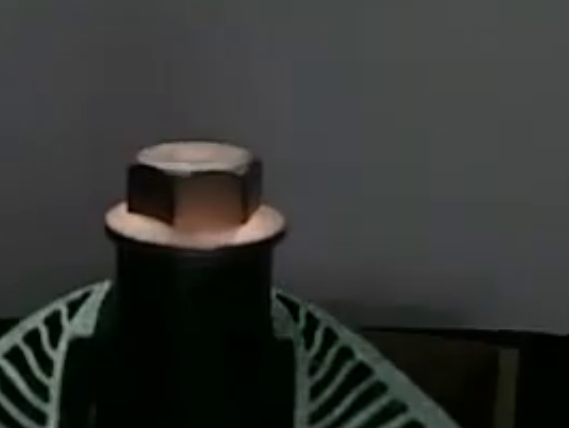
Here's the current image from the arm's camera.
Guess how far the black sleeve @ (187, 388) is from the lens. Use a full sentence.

The distance from the camera to the black sleeve @ (187, 388) is 4.8 inches.

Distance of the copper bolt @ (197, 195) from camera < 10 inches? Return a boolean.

True

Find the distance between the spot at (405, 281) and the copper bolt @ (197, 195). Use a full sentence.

The copper bolt @ (197, 195) lies at a distance from the spot at (405, 281) of about 11.4 inches.

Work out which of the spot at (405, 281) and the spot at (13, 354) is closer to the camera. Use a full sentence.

Between the spot at (405, 281) and the spot at (13, 354), the one more in the foreground is the spot at (13, 354).

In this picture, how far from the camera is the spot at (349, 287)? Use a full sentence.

The range from the camera to the spot at (349, 287) is 16.2 inches.

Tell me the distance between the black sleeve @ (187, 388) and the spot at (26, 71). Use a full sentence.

distance from the black sleeve @ (187, 388) to the spot at (26, 71) is roughly 10.4 inches

